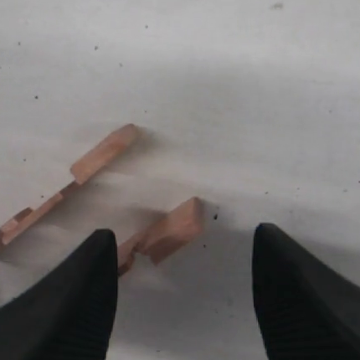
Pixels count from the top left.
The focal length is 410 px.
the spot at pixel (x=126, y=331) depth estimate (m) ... 0.16
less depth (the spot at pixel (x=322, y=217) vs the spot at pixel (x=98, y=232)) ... spot at pixel (x=98, y=232)
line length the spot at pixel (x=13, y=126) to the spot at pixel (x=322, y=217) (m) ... 0.11
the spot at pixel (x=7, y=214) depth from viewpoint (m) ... 0.15
